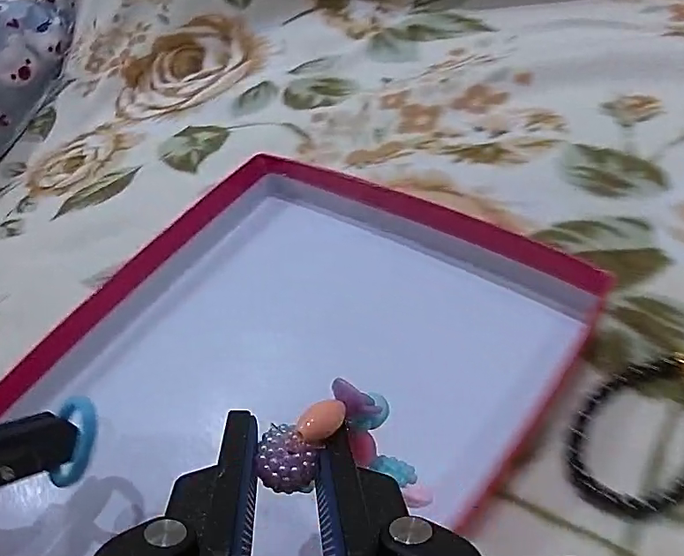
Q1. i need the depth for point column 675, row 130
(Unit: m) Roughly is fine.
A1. I'd estimate 0.27 m.

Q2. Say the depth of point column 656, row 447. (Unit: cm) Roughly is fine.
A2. It's 17 cm away.

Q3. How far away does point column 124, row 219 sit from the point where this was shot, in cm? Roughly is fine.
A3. Roughly 40 cm from the viewpoint.

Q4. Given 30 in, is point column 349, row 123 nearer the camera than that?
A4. yes

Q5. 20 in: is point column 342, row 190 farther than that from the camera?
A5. no

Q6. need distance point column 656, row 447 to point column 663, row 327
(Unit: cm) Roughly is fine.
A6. Estimated: 6 cm.

